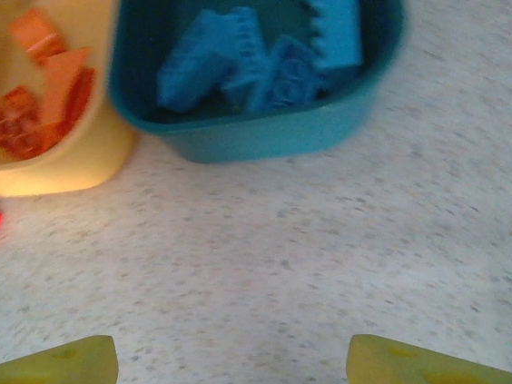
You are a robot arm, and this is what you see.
* **the light blue brick at pixel (201, 59) tip-to-tip length:** 2.6 inches
* **distance from camera to the light blue brick at pixel (201, 59):** 8.7 inches
